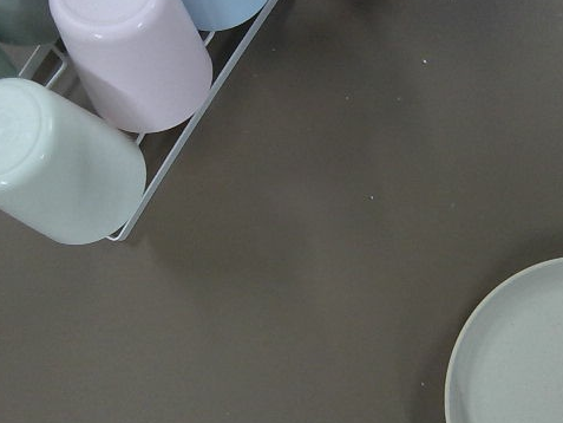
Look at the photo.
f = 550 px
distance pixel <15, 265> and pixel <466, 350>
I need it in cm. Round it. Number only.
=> 34
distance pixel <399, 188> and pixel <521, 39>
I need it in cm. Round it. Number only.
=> 15
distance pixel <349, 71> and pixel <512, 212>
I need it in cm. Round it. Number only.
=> 16
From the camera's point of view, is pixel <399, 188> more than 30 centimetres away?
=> yes
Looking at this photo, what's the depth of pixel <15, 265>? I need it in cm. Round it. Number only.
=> 42
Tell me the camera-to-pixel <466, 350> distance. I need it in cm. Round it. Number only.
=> 39
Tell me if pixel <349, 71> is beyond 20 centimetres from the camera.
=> yes
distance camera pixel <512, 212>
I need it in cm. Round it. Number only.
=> 40
